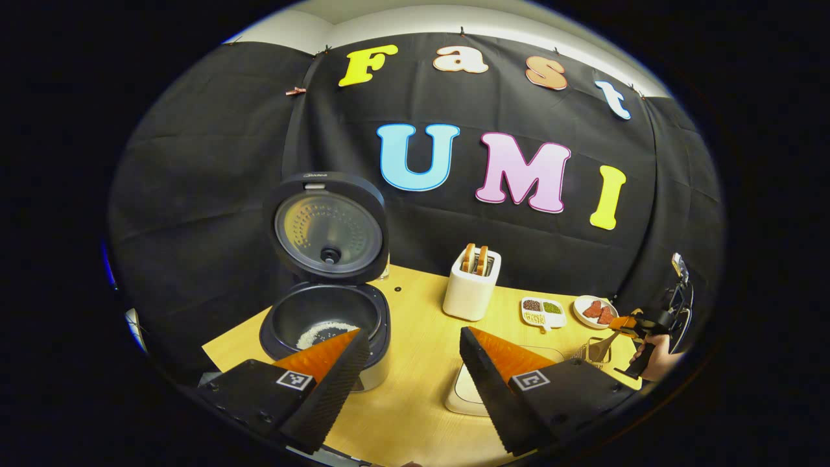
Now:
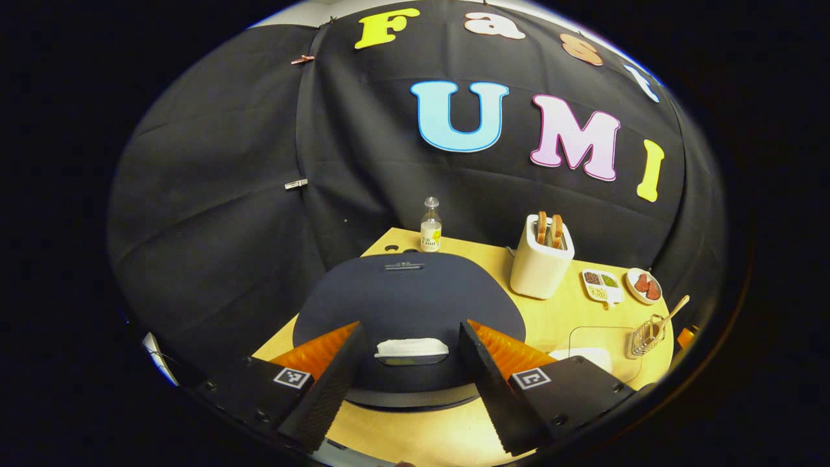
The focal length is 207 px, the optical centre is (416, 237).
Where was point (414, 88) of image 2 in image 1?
[379, 130]
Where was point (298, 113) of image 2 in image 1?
[287, 145]
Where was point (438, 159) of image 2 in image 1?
[395, 197]
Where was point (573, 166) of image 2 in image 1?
[517, 201]
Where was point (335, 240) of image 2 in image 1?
hidden
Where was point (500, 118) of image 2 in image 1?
[449, 159]
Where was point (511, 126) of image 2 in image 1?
[460, 164]
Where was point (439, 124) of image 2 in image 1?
[397, 165]
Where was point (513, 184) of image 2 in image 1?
[458, 219]
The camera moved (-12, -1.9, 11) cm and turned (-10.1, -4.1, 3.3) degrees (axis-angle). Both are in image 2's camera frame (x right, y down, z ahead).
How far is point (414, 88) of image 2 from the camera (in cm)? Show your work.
Same point in image 1: (379, 130)
Lens distortion: too large to triangulate
Estimated depth ~ 55.1 cm
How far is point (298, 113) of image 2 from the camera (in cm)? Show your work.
Same point in image 1: (287, 145)
Lens distortion: too large to triangulate
Estimated depth ~ 62.1 cm
